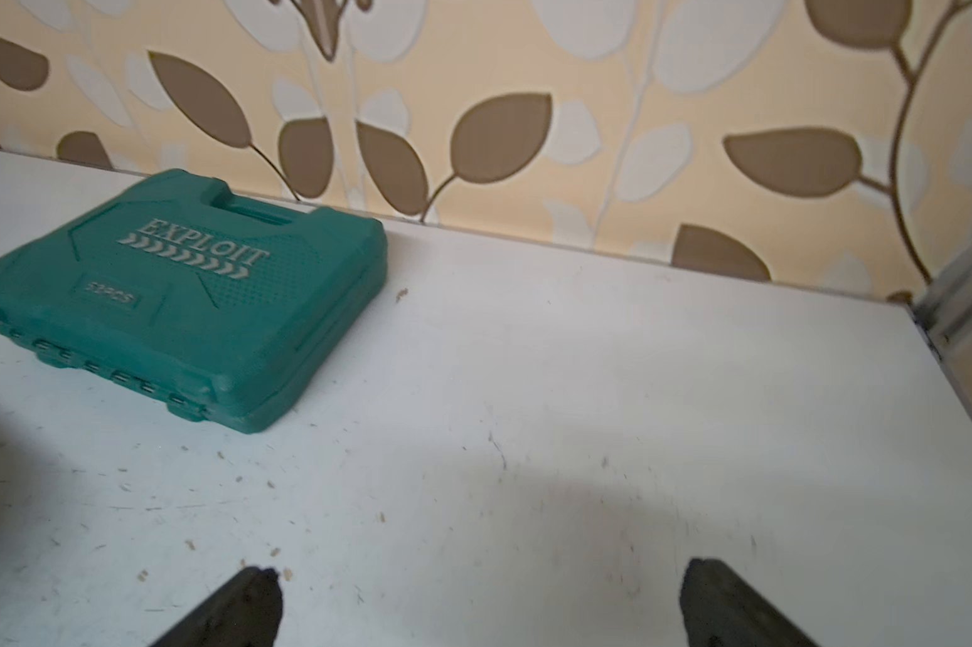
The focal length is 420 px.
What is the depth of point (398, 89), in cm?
40.4
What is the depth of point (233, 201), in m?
0.401
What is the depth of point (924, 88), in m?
0.320
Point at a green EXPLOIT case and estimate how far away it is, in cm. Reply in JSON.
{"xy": [196, 293], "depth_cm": 29.7}
